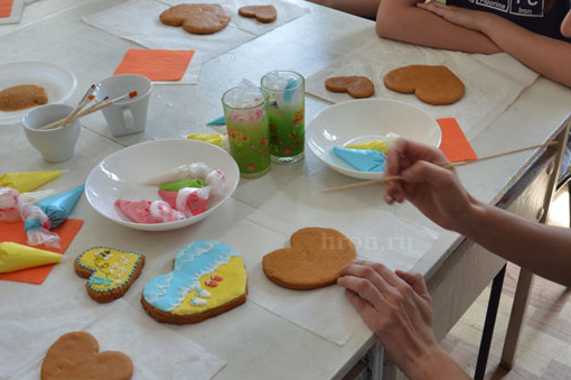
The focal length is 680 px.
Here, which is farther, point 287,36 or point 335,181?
point 287,36

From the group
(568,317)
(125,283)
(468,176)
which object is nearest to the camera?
(125,283)

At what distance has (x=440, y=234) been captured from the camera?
3.46 ft

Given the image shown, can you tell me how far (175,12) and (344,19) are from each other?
43 centimetres

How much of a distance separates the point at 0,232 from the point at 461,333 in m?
1.32

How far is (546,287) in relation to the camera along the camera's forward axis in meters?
2.07

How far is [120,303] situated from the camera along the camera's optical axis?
3.19ft

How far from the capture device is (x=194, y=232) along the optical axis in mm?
1083

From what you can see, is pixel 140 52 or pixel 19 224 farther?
pixel 140 52

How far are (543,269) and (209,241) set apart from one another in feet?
1.75

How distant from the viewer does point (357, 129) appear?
1.30 metres

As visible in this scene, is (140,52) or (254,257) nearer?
(254,257)

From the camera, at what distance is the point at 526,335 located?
193cm

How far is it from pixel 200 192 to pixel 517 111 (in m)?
0.68

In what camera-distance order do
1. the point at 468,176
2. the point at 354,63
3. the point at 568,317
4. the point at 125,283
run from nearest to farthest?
the point at 125,283
the point at 468,176
the point at 354,63
the point at 568,317

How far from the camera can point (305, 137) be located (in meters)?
1.26

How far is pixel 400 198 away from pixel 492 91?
468mm

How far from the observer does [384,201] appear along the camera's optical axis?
1123mm

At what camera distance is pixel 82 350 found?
0.89 m

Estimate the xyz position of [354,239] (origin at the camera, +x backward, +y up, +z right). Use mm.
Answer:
(-1050, -75, 107)

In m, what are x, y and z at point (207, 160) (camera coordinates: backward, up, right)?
(-1.19, 0.05, -0.13)

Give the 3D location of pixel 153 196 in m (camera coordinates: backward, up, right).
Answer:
(-1.16, -0.01, -0.21)

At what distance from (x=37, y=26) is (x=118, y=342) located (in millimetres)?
1089
